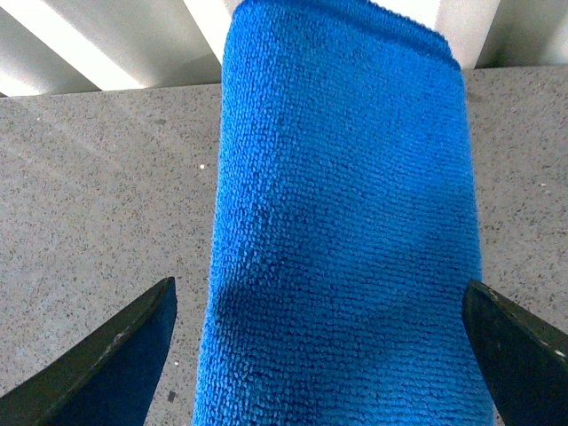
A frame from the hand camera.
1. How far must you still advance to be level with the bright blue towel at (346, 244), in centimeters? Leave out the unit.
1.4
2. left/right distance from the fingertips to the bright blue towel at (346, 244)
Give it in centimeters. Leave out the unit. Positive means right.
+1.1
